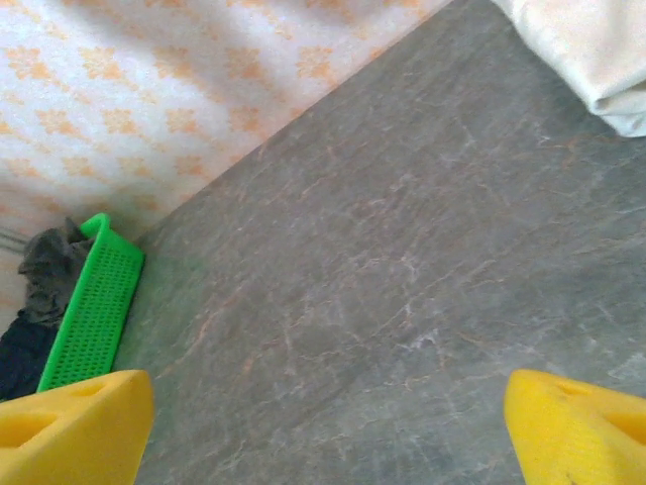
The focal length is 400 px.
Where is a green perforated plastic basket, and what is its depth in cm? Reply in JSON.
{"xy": [86, 343], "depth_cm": 58.8}
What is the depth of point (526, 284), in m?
0.268
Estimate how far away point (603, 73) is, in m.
0.223
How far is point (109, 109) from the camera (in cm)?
57.5
